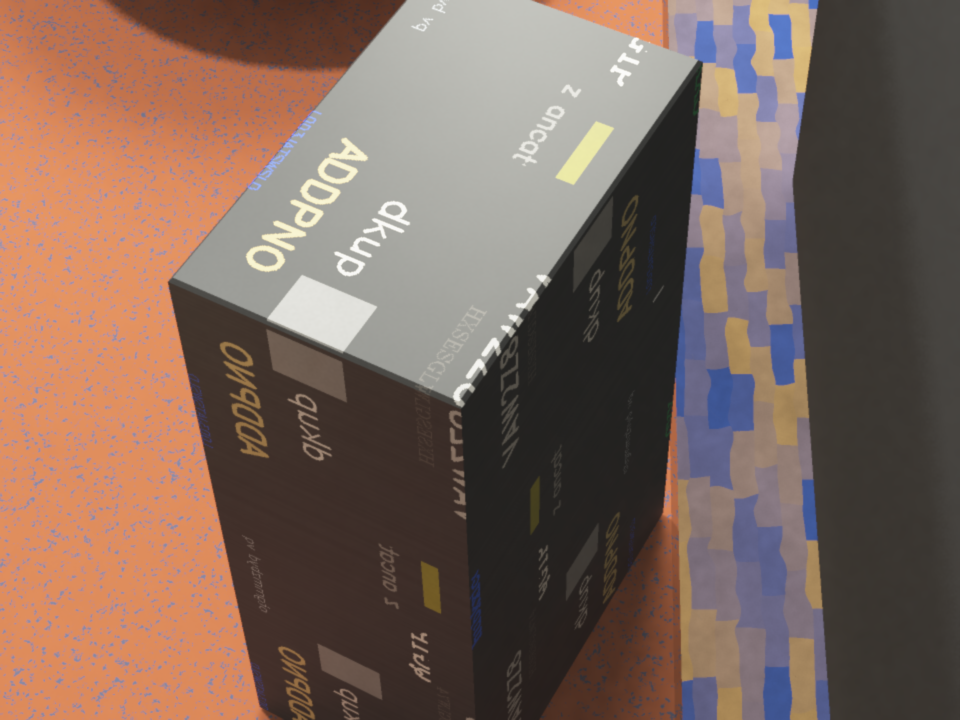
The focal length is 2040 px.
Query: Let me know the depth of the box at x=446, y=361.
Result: 35.7 cm
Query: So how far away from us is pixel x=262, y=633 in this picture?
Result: 46.2 cm
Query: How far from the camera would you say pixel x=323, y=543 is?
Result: 41.4 cm
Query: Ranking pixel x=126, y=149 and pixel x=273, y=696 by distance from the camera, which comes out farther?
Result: pixel x=126, y=149
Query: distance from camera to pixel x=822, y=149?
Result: 148.0 cm
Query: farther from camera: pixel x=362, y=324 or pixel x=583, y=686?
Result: pixel x=583, y=686
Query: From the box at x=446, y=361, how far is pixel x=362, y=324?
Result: 1.7 cm
